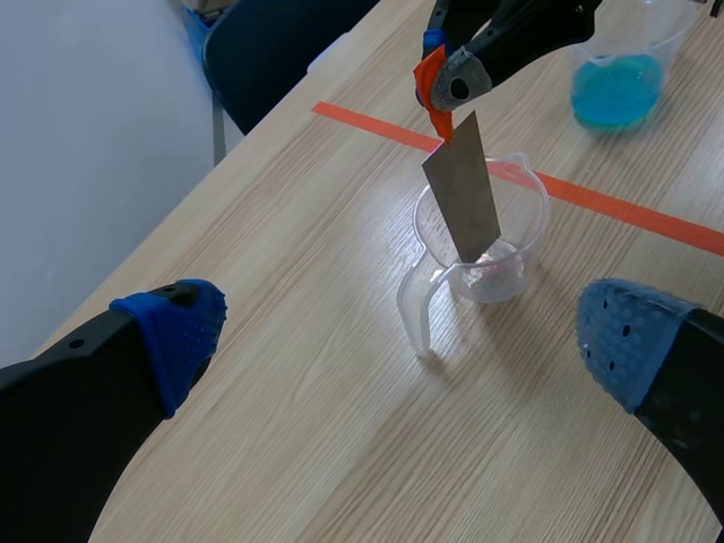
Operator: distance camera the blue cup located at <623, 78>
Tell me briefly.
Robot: The distance from the camera to the blue cup located at <623, 78> is 36.8 centimetres.
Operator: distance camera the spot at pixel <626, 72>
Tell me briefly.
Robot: The distance from the camera to the spot at pixel <626, 72> is 36.3 centimetres.
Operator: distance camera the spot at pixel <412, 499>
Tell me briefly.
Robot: The distance from the camera to the spot at pixel <412, 499> is 31.3 centimetres.
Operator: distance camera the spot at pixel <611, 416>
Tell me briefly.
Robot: The distance from the camera to the spot at pixel <611, 416> is 29.9 centimetres.
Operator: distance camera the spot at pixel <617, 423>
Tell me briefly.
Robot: The distance from the camera to the spot at pixel <617, 423> is 29.6 centimetres.
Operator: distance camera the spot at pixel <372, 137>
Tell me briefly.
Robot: The distance from the camera to the spot at pixel <372, 137> is 51.4 centimetres.
